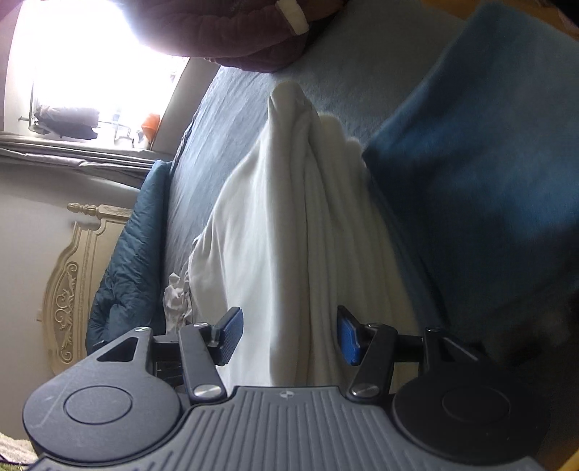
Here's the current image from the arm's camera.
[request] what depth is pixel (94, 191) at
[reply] Looking through the camera, pixel (94, 191) is about 184.0 centimetres away.
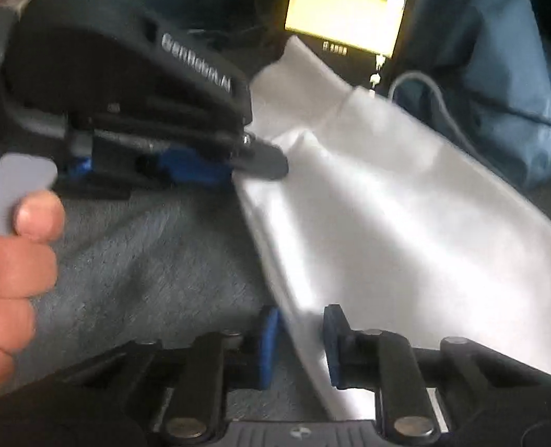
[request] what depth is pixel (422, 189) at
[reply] Looking through the camera, pixel (422, 189) is about 17.8 centimetres away.
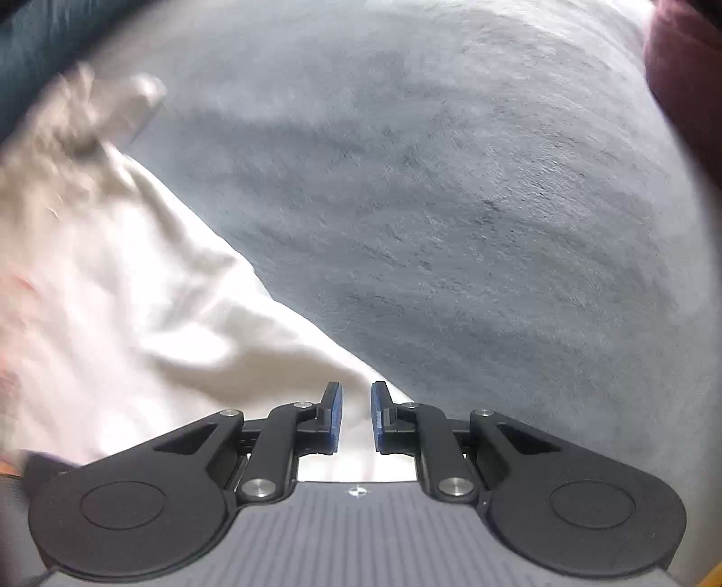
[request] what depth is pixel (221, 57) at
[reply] Looking through the camera, pixel (221, 57) is about 26.6 centimetres away.
